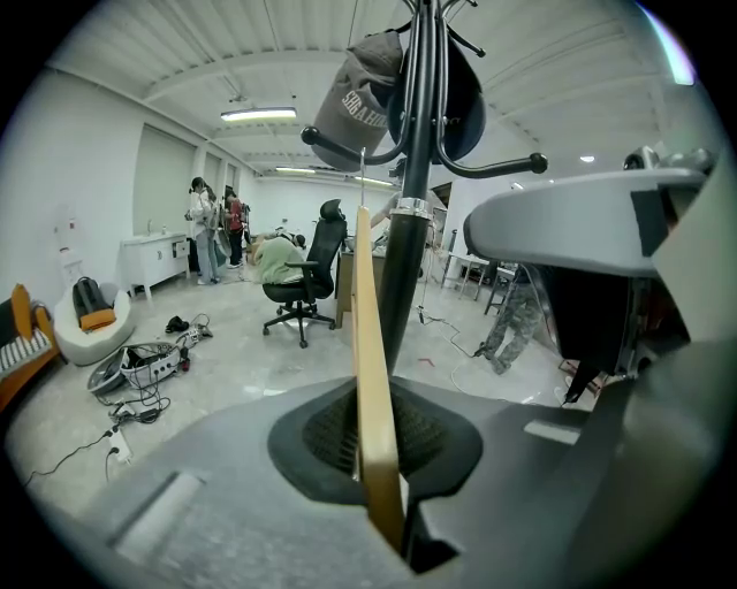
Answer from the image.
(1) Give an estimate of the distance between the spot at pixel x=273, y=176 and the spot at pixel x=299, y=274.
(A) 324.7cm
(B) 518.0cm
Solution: B
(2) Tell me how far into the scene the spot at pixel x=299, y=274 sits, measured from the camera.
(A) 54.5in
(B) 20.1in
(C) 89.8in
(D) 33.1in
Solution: A
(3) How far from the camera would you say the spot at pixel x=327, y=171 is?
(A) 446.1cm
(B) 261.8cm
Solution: A
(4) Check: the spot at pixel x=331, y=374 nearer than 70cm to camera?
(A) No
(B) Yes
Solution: A
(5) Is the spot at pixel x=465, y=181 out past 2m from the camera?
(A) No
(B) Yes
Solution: B
